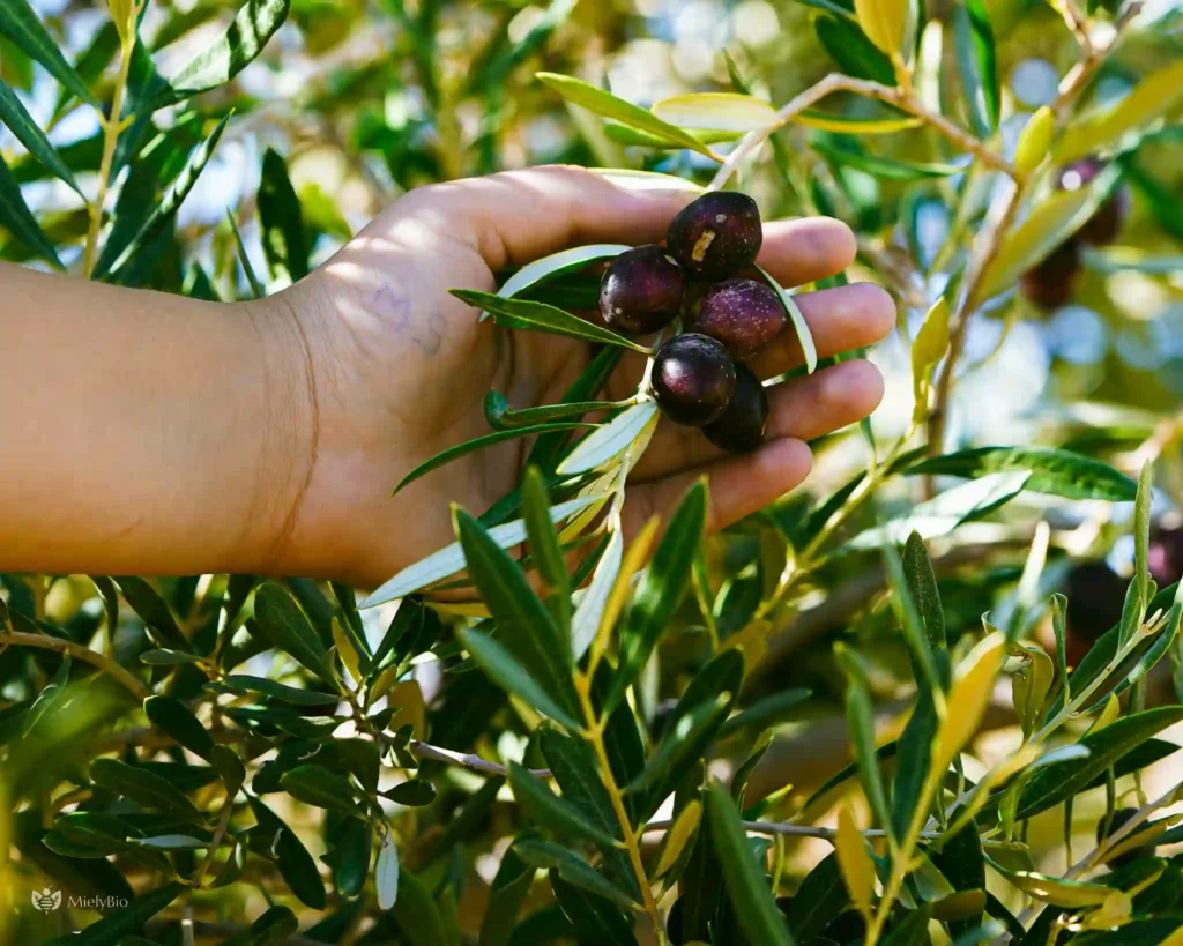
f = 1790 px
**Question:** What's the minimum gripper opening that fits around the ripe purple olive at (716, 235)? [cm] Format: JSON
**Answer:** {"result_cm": 1.9}

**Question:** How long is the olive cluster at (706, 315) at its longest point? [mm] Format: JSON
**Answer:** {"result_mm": 56}

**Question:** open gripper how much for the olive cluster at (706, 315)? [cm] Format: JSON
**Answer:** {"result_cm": 3.9}

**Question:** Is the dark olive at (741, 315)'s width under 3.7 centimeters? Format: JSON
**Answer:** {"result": true}

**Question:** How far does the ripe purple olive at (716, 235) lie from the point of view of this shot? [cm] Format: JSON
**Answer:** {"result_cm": 41.2}

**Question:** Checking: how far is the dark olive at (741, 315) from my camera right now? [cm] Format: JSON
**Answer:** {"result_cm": 41.0}

